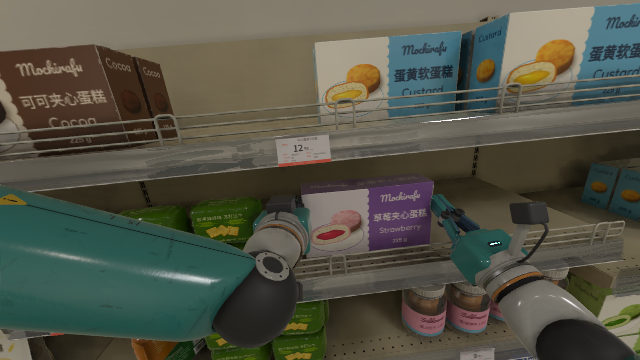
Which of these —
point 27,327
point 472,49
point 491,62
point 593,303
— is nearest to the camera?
point 27,327

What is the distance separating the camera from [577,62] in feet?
1.04

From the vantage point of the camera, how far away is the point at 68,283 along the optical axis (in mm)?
118

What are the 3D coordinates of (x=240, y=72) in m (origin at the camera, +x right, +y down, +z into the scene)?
(-0.214, -0.290, 0.613)

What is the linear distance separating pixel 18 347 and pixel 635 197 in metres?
1.41

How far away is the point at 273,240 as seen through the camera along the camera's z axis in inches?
8.50

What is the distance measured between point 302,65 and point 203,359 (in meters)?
0.73

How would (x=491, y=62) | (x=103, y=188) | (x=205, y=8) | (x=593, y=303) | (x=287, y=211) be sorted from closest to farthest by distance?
(x=287, y=211) < (x=491, y=62) < (x=593, y=303) < (x=205, y=8) < (x=103, y=188)

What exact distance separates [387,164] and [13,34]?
41.68 inches

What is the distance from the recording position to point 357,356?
0.46 metres

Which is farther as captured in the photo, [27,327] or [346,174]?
[346,174]

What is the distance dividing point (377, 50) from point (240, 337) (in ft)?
1.31

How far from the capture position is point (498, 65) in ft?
1.04

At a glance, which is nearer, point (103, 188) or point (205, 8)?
point (205, 8)

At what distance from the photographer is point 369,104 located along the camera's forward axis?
38.2 centimetres

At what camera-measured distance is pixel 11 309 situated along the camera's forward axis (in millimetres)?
111

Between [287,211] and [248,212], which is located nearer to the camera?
[287,211]

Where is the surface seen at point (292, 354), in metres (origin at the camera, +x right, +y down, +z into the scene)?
(-0.053, 0.335, 0.436)

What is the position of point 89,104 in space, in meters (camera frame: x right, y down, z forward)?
(-0.292, -0.096, 0.288)

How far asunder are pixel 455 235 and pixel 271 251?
0.28m

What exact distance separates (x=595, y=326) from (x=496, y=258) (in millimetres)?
89

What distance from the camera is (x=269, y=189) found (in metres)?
0.72

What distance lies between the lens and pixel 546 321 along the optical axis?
0.771 feet
